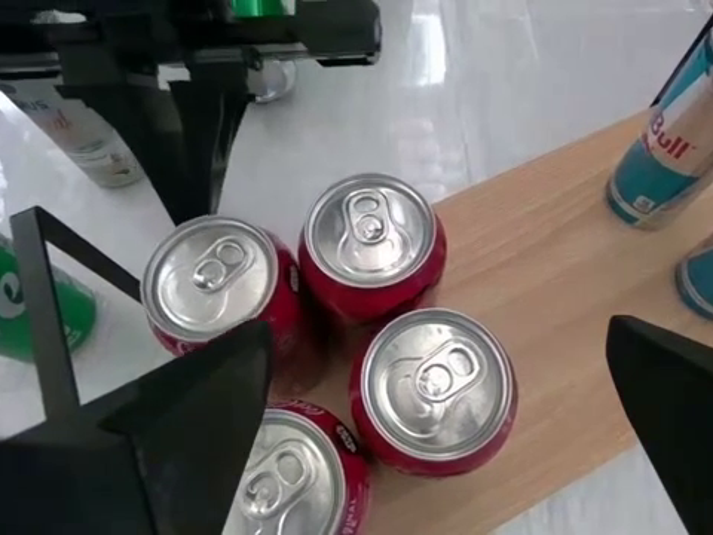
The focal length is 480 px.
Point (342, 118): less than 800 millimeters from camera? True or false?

True

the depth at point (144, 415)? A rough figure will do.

Around 67 millimeters

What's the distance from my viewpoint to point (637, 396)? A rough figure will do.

Around 90 millimeters

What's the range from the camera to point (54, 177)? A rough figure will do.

Around 433 millimeters

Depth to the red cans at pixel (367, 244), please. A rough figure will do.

Around 197 millimeters

